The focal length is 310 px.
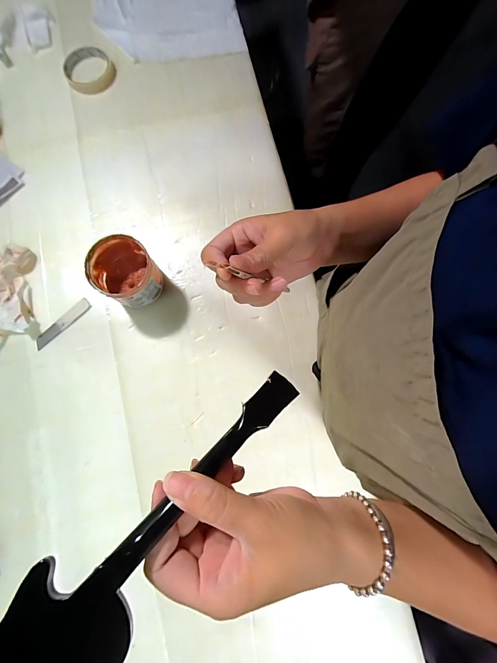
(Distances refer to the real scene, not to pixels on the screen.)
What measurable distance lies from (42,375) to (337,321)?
0.439 metres

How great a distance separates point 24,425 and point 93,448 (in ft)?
0.353

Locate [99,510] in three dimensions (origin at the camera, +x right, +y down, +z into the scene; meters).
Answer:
(-0.211, 0.253, 0.438)

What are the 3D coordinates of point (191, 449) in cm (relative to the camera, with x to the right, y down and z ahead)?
(-8.4, 17.2, 45.2)

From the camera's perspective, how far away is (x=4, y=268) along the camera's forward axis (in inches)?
19.00

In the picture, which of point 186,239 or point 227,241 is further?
point 186,239

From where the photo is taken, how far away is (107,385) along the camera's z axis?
0.467 metres

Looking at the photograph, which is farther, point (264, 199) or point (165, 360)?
point (264, 199)

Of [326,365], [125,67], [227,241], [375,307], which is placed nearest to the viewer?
[375,307]

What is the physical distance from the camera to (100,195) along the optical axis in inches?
20.72

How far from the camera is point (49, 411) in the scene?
1.497ft

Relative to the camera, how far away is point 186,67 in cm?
55.6

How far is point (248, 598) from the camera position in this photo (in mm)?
159

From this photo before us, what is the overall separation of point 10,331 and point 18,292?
63mm

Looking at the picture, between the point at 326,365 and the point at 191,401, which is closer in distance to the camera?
the point at 326,365

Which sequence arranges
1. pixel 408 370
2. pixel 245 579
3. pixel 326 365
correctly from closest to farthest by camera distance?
1. pixel 245 579
2. pixel 408 370
3. pixel 326 365

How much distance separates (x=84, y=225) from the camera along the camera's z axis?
0.524 metres

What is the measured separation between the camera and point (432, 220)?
0.651 ft

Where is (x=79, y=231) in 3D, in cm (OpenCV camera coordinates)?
(-28.3, -16.8, 52.2)

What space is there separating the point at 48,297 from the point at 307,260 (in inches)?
16.89

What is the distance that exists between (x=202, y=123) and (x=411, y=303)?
547 mm

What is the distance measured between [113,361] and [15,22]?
684mm

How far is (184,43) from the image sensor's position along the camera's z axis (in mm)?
578
